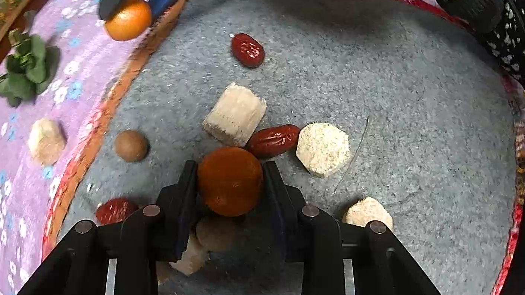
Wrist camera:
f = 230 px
If the orange fruit at (x=228, y=174) and the wrinkled red date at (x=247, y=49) were towed in a line straight toward the camera, would the wrinkled red date be in front? Answer: no
Which is safer from a crop that removes the top part of the photo, the orange fruit at (x=228, y=174) or the wrinkled red date? Answer: the orange fruit
